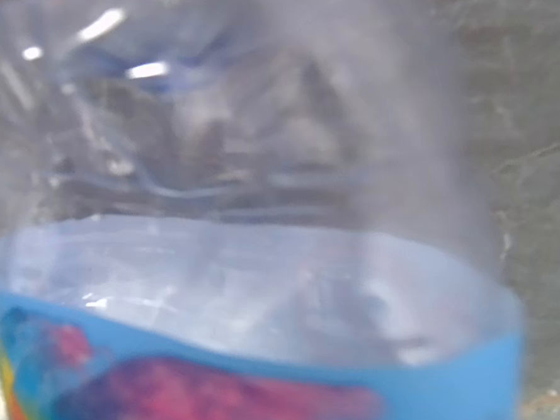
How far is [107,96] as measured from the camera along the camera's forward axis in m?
0.09

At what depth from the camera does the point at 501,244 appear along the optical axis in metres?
0.10

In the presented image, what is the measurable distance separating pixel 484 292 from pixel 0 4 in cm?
12.4

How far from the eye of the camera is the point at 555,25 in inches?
3.74

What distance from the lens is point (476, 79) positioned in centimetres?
9.6

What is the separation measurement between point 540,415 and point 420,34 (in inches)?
3.59

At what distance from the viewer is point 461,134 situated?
99 mm

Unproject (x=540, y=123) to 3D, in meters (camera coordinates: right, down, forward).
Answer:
(0.053, -0.017, 0.100)

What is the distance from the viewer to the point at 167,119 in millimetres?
88

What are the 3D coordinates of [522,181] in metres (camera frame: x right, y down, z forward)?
(0.051, -0.006, 0.102)

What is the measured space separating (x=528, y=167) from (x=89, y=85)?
0.10 m

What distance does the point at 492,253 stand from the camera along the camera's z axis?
0.10 meters

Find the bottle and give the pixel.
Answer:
(224, 139)

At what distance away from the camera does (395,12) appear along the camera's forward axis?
0.300 ft
